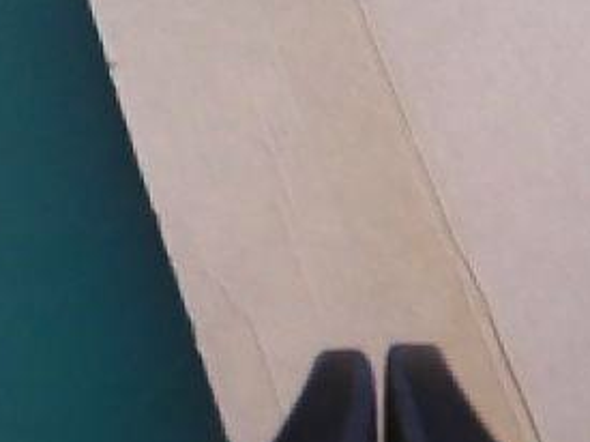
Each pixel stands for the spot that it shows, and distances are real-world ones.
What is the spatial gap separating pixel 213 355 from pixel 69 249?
3.54 inches

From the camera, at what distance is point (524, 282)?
0.344 metres

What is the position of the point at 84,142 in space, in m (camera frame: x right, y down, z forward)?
(-0.072, -0.027, 0.368)

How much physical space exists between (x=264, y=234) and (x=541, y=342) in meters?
0.097

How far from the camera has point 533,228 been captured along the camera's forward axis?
1.142 ft

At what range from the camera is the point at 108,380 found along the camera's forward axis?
1.138 ft

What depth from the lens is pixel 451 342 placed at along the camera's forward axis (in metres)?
0.333

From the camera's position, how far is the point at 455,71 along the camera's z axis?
14.29 inches

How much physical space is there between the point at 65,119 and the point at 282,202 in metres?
0.093

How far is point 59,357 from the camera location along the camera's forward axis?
0.350 meters

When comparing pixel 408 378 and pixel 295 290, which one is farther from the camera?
pixel 295 290

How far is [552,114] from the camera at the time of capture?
14.05 inches

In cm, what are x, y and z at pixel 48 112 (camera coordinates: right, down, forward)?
(-8.5, -3.8, 37.2)

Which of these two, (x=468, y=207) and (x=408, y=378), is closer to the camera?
(x=408, y=378)

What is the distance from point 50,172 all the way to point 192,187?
76mm

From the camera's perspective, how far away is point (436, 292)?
337mm

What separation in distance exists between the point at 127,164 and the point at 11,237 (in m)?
0.044

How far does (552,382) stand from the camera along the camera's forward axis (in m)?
0.334

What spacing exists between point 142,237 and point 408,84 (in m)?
0.104

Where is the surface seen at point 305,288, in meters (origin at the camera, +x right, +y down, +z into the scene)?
(0.003, 0.020, 0.315)
